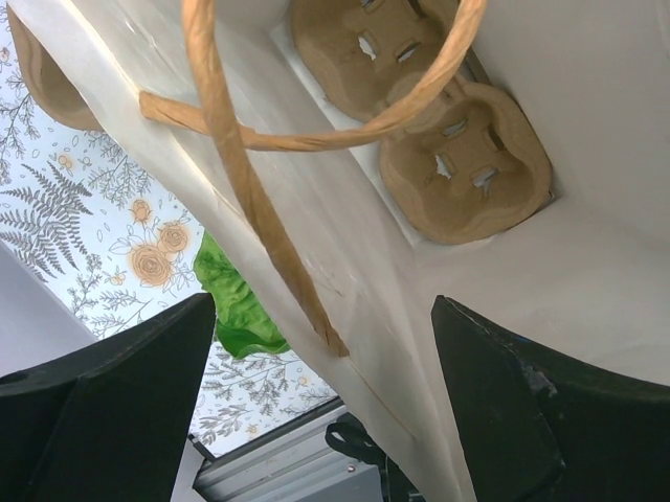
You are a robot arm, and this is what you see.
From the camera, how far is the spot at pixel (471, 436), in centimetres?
11.1 centimetres
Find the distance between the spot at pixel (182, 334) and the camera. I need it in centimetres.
11.9 centimetres
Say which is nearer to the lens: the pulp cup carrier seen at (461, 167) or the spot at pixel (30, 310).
the pulp cup carrier seen at (461, 167)
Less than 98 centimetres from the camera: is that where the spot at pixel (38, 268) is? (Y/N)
Y
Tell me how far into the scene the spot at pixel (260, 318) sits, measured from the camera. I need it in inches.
11.9 inches
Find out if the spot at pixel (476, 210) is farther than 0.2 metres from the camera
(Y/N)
Y
